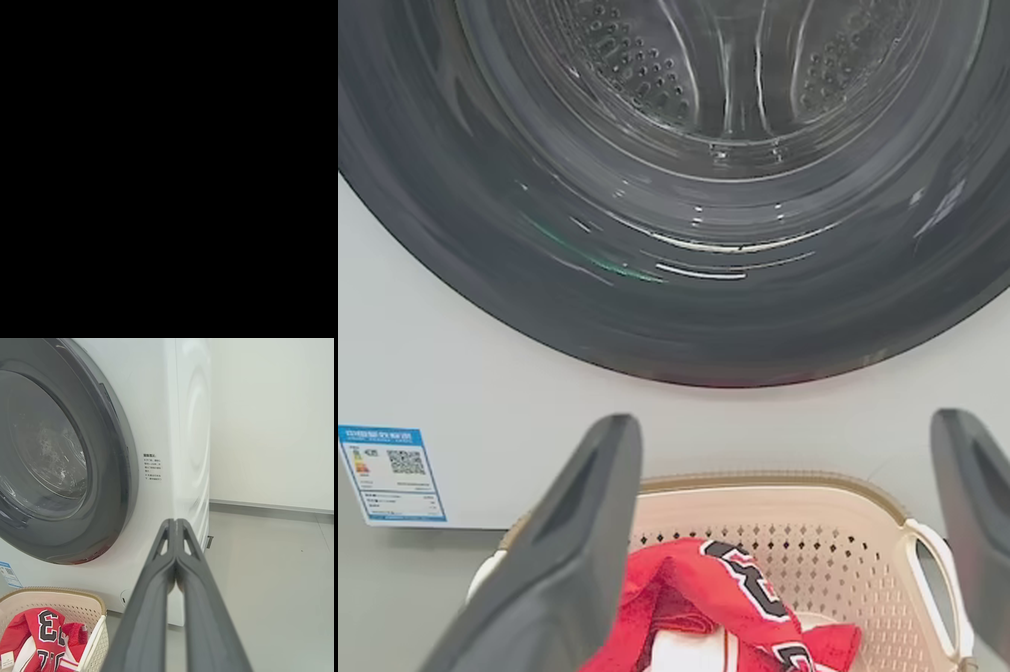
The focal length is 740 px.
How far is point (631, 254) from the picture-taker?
0.493 meters

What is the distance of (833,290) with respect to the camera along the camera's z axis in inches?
18.91

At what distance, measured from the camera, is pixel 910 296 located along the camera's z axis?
46.4 cm

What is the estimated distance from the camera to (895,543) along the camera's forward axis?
51.3 cm

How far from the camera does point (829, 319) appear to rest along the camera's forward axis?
48.4 cm

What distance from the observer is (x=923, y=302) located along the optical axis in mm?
461

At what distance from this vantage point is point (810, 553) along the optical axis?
55.6 centimetres
